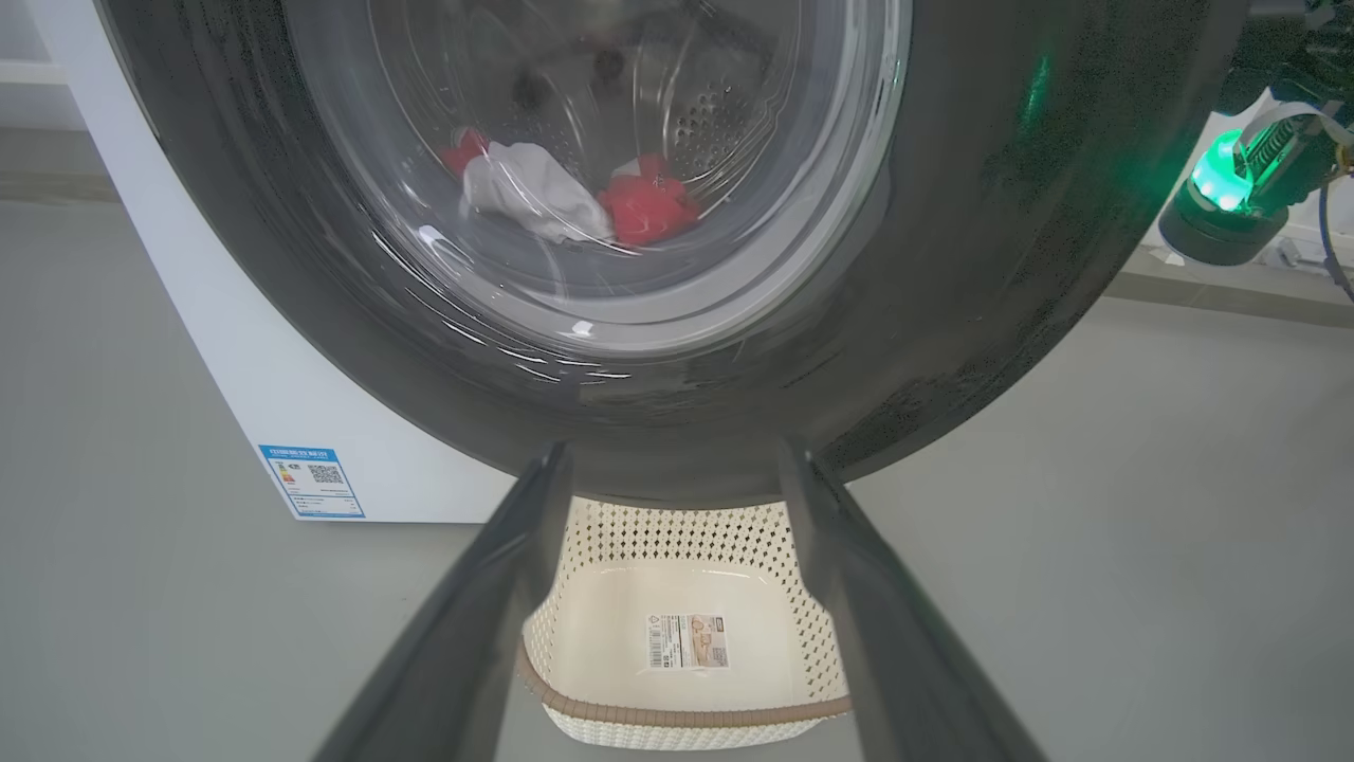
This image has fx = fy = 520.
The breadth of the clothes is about 65mm.
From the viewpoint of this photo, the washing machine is 411mm away.
